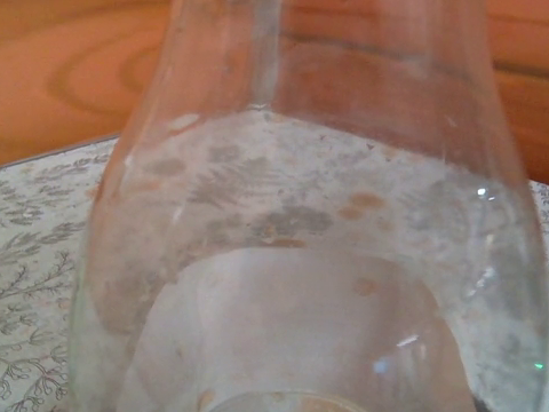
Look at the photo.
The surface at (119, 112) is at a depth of 26 in.
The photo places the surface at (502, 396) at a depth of 10 in.
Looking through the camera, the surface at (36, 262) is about 14 in away.
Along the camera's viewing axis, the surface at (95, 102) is 24 in out.
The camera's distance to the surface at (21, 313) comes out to 12 in.
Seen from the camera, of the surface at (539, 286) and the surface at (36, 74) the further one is the surface at (36, 74).
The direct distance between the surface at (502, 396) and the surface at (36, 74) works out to 23 in.
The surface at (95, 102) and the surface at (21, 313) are 15 in apart.
